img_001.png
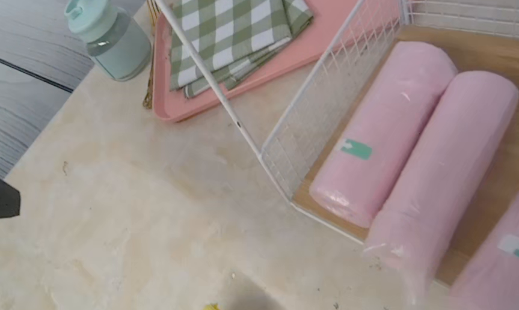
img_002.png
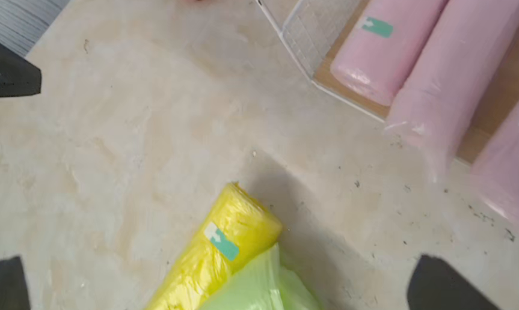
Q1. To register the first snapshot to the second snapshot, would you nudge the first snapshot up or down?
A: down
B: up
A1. B

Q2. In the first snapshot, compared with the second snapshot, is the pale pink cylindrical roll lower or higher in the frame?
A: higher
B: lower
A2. B

